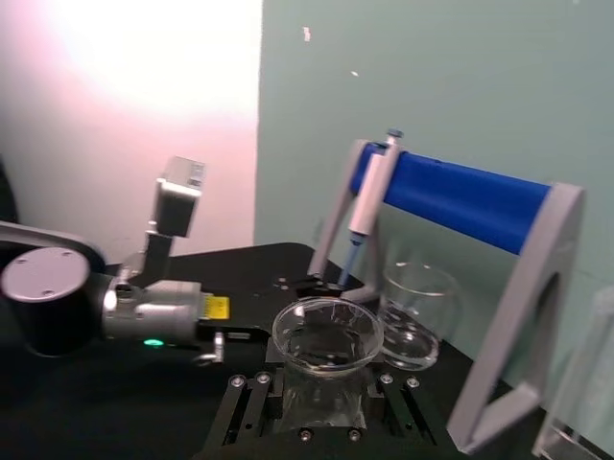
The z-distance from the camera to the hanging pipette at column 366, row 205 is 483 millimetres.
Measured from the camera, point column 490, row 133 is 473 millimetres away.
From where the picture was taken, point column 199, row 129 is about 981 millimetres away.
From where the picture was taken, point column 208, row 126 is about 990 millimetres away.
Ranking point column 541, row 202 and point column 30, row 99 by depth, the farther comes out as point column 30, row 99.
In camera coordinates, point column 569, row 405 has a depth of 378 millimetres.
The distance of point column 490, row 133 from the hanging pipette at column 366, row 205 is about 180 millimetres.
The distance between the lens and point column 370, row 196 is 482 millimetres.
